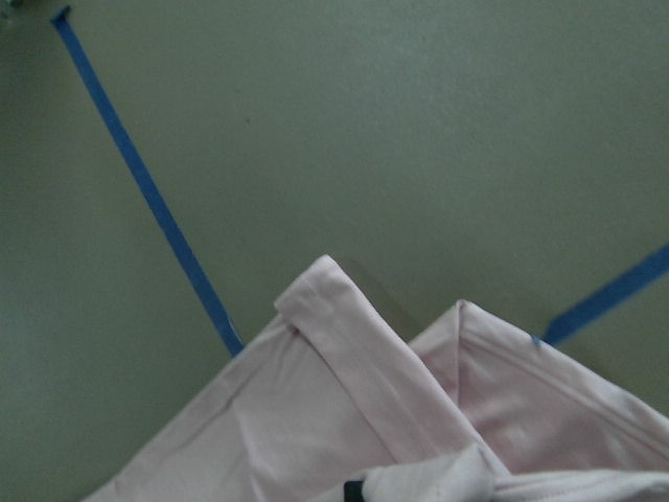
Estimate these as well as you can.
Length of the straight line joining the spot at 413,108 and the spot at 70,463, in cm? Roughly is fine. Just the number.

27

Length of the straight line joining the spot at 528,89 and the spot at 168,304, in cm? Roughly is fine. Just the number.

22

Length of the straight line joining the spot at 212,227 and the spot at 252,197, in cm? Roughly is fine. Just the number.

3

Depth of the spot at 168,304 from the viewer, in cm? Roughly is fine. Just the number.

27

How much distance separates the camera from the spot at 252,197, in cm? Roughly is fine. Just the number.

27

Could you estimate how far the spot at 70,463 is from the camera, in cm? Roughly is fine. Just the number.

27

